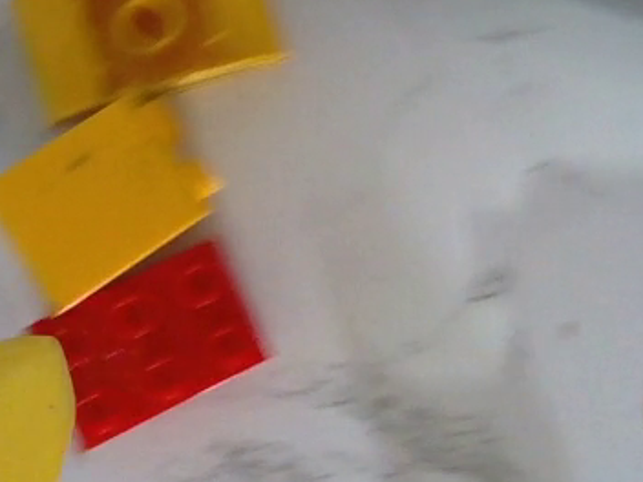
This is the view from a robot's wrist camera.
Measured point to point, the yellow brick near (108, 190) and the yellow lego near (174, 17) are 4.4 centimetres apart.
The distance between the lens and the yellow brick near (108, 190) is 15.5 centimetres.
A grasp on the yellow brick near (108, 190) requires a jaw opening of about 4.0 centimetres.
